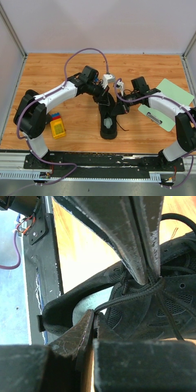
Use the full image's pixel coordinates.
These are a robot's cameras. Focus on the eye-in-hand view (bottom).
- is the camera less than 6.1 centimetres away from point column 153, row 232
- Nope
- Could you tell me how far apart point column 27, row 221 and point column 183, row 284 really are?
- 46.0 centimetres
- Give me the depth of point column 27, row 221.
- 46.8 centimetres
